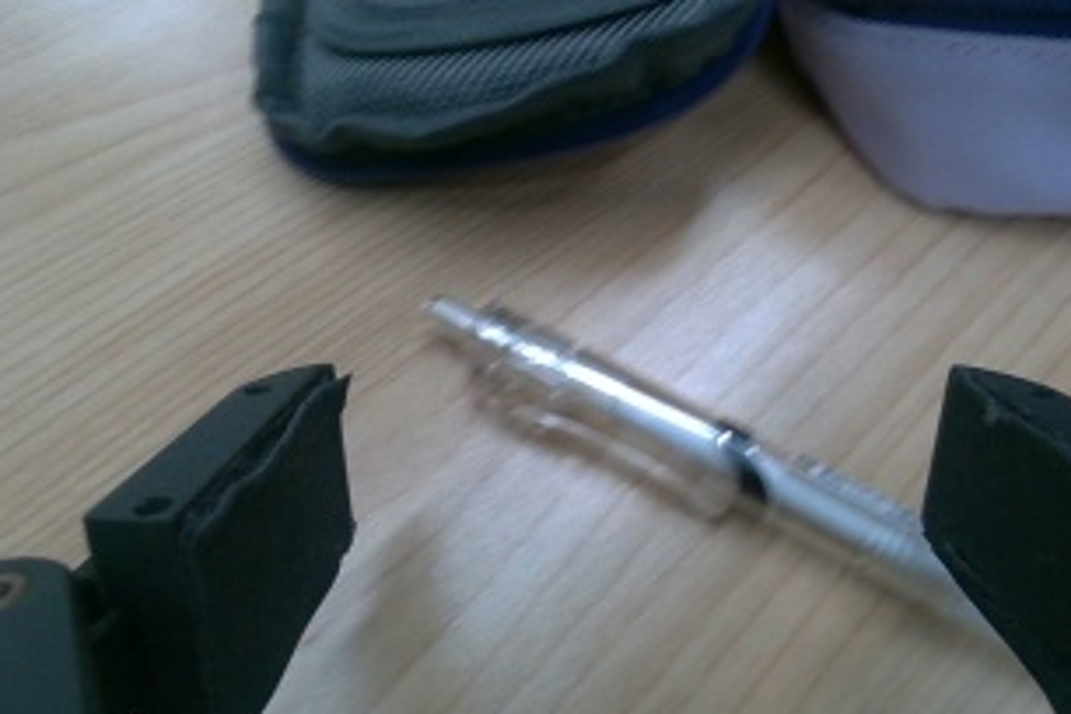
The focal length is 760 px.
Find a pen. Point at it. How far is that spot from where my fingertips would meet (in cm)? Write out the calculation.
Where the fingertips would meet: pixel (660, 463), depth ≈ 11.2 cm
Pen: pixel (551, 386), depth ≈ 12.5 cm
Ahead = object depth - fingertip depth = 12.5 - 11.2 = 1.3 cm
Right of the fingertips ≈ -1.7 cm
Down from the fingertips ≈ -1.2 cm
Straight-line distance = sqrt(ahead^2 + right^2 + down^2) = sqrt(1.3^2 + (-1.7)^2 + (-1.2)^2) = 2.5 cm
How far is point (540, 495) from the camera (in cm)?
12.4
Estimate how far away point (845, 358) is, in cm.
13.6
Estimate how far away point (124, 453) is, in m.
0.126
